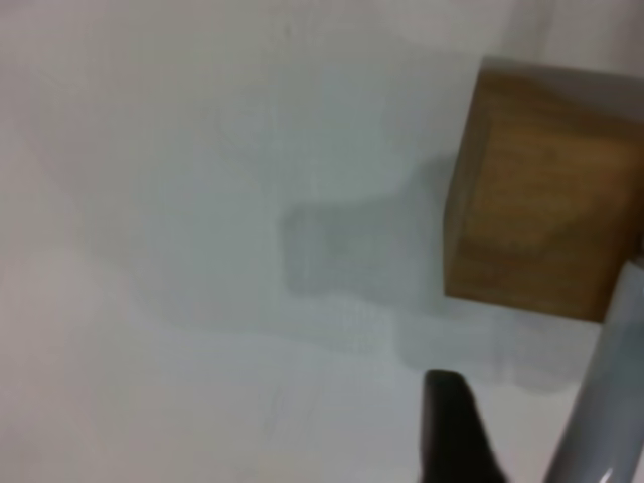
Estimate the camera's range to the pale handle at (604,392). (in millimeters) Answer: The depth is 94 mm.
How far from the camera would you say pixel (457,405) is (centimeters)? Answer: Somewhere near 10.7 cm.
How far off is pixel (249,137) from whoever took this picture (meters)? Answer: I'd say 0.131 m.
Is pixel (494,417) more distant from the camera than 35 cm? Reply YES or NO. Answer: NO
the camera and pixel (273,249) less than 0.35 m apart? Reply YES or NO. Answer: YES
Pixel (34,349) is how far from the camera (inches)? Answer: Roughly 6.9 in.
